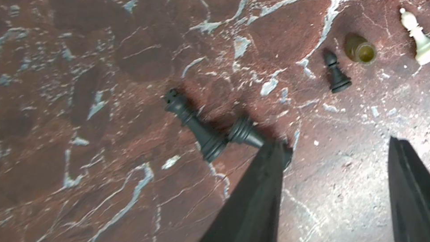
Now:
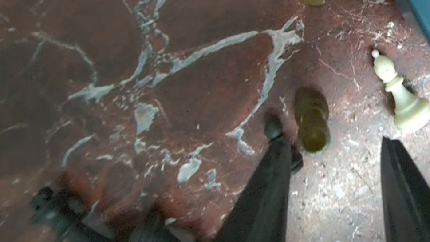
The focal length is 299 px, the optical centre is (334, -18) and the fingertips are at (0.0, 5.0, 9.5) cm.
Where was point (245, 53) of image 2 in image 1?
[312, 5]
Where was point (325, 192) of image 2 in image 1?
[364, 111]
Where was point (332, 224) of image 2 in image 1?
[368, 135]
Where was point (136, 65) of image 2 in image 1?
[237, 9]
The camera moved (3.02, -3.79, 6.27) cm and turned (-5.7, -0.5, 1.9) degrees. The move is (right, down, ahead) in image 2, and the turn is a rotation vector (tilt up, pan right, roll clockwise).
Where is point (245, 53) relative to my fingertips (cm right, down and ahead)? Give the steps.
In image 1: (312, 5)
Lens distortion: small
Corrected for the turn = (312, 5) rotated by (5.7, 0.5, -1.9) degrees = (315, -24)
Shift in y = -24 - 53 = -77 px
Pixels from centre = -24 - (-18) = -6 px
Depth = (focal length * move down - pixels from centre * move ahead) / shift = (299 * (-3.79) - (-6) * 6.27) / (-77) = (-1133.21 - (-37.62)) / (-77) = -1095.59 / (-77) = 14.2 cm
Right of the camera: about -4.2 cm
Down from the camera: about 3.1 cm
From the fingertips = (right, down, depth) - fingertips = (-4.2, 3.1, 14.2) - (0.0, 5.0, 9.5) = (-4.2, -1.9, 4.7) cm
Would the fingertips close on that exact spot? no
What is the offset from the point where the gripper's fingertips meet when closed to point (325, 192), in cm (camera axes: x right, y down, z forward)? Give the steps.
In image 1: (364, 111)
Lens distortion: small
Corrected for the turn = (364, 111) rotated by (5.7, 0.5, -1.9) degrees = (369, 76)
Shift in y = 76 - 192 = -116 px
Pixels from centre = 76 - (-18) = 94 px
Depth = (focal length * move down - pixels from centre * move ahead) / shift = (299 * (-3.79) - 94 * 6.27) / (-116) = (-1133.21 - 589.38) / (-116) = -1722.59 / (-116) = 14.8 cm
Right of the camera: about -0.5 cm
Down from the camera: about 9.8 cm
From the fingertips = (right, down, depth) - fingertips = (-0.5, 9.8, 14.8) - (0.0, 5.0, 9.5) = (-0.5, 4.8, 5.3) cm
Would the fingertips close on that exact spot? no
